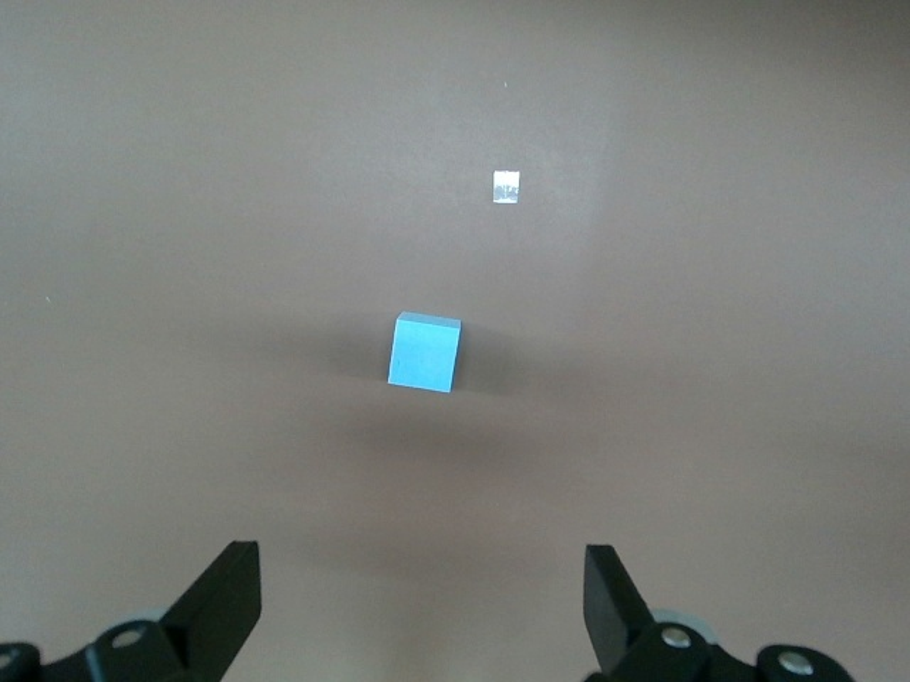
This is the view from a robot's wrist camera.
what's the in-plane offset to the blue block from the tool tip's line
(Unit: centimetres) Left by 2.3 centimetres, then up by 2.6 centimetres.
